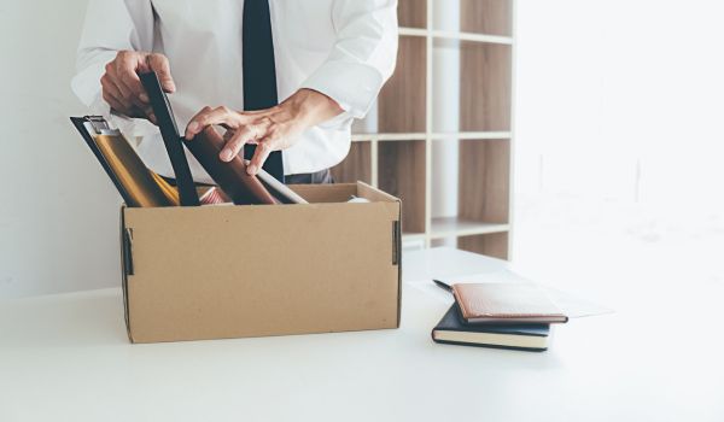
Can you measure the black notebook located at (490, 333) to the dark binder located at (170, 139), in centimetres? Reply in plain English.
The distance of the black notebook located at (490, 333) from the dark binder located at (170, 139) is about 47.4 cm.
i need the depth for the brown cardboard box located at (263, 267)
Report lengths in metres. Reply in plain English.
Looking through the camera, the brown cardboard box located at (263, 267) is about 1.341 m away.
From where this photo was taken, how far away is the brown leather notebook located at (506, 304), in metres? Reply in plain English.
Seen from the camera, the brown leather notebook located at (506, 304) lies at a depth of 1.353 m.
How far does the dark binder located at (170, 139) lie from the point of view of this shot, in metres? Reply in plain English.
The distance between the lens and the dark binder located at (170, 139) is 1.284 m.
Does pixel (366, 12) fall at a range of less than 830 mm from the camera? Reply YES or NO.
NO
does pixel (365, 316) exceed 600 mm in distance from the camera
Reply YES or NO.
YES
